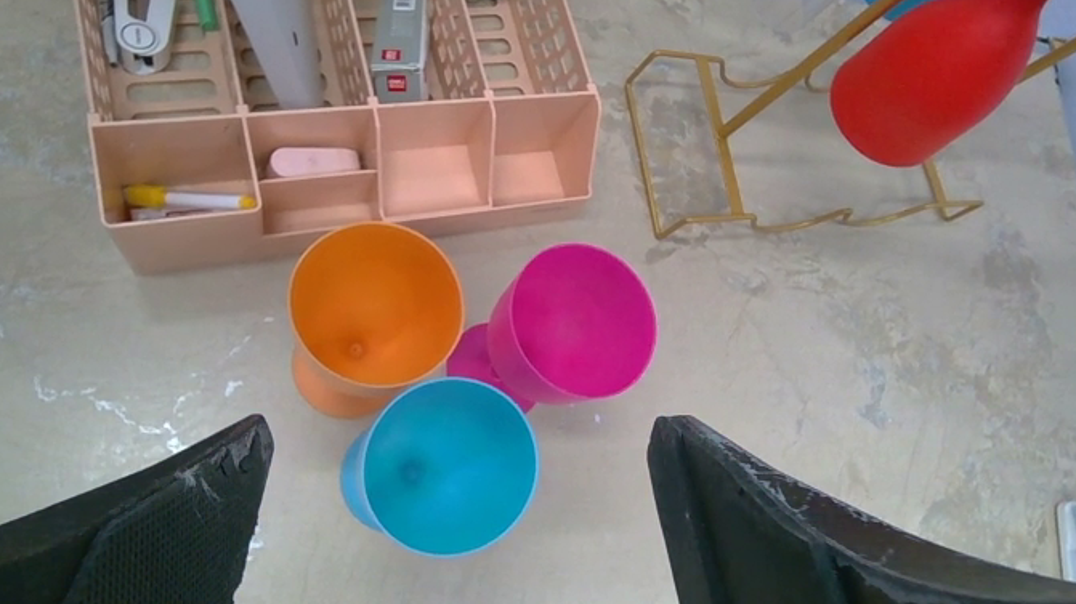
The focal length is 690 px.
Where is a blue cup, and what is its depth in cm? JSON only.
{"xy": [448, 467], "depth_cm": 40.6}
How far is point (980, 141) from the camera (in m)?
0.754
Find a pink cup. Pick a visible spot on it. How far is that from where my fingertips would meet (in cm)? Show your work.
Where the fingertips would meet: at (474, 429), depth ≈ 14.8 cm
Pink cup: at (573, 322), depth ≈ 43.2 cm
Ahead = object depth - fingertip depth = 43.2 - 14.8 = 28.4 cm
Right of the fingertips ≈ 4.7 cm
Down from the fingertips ≈ -1.9 cm
Straight-line distance = sqrt(ahead^2 + right^2 + down^2) = sqrt(28.4^2 + 4.7^2 + (-1.9)^2) = 28.8 cm
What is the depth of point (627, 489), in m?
0.522
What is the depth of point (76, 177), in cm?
45.8
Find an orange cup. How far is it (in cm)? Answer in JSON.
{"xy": [374, 306], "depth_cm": 40.7}
